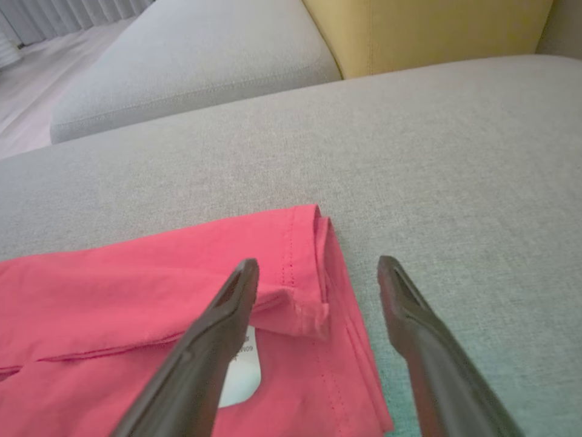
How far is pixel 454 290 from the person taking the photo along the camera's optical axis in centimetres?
15.2

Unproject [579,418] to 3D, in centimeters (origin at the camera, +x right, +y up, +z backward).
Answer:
(12.1, -8.4, -10.5)

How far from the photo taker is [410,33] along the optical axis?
44.1cm

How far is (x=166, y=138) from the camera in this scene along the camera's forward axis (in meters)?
0.330

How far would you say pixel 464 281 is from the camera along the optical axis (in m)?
0.154

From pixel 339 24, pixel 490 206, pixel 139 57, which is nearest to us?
pixel 490 206

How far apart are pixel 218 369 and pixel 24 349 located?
6.15 inches

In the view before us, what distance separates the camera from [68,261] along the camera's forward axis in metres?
0.201

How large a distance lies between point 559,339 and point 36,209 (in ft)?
1.283

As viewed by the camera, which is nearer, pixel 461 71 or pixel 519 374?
pixel 519 374

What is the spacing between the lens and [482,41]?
0.448 m

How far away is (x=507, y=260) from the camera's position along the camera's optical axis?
0.158 meters

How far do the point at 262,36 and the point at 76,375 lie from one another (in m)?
0.632

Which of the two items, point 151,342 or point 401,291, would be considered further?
point 151,342

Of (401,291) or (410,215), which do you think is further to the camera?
(410,215)

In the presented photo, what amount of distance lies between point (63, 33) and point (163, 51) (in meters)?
3.716

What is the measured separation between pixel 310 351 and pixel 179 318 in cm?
6.4

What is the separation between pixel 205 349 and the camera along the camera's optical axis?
0.073 metres

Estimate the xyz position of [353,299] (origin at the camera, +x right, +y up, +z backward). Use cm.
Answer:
(3.3, -4.3, -15.4)

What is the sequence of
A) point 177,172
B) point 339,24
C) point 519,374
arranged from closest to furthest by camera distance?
point 519,374, point 177,172, point 339,24

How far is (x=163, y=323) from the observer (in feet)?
0.472

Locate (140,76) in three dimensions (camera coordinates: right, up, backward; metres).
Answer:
(-0.273, 0.257, -0.578)

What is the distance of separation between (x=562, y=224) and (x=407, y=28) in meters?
0.387
